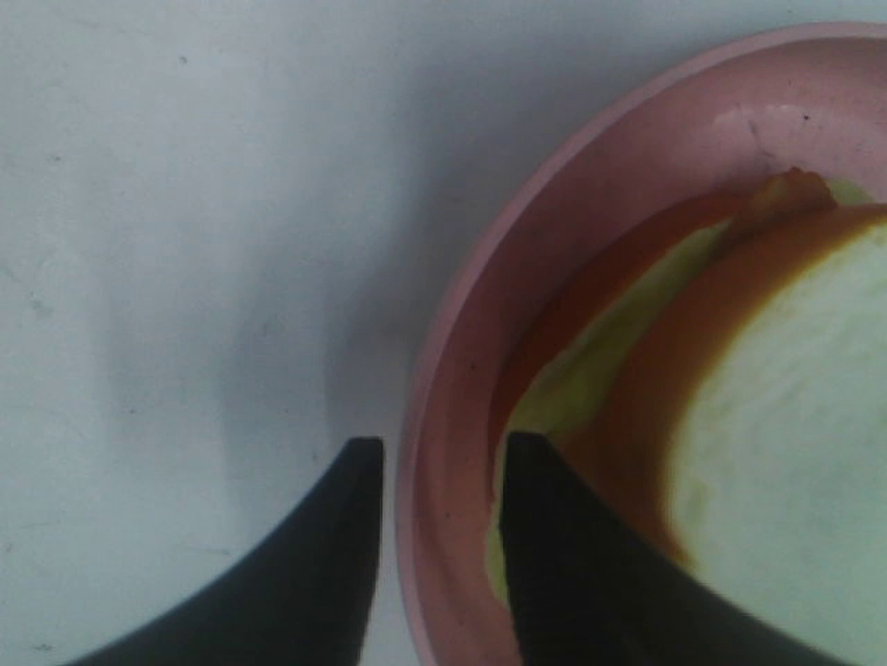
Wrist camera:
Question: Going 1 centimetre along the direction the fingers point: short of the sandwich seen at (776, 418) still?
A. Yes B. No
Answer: A

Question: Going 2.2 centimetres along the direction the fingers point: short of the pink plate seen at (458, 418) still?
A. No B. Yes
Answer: B

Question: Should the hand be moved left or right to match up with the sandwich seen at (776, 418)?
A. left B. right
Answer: B

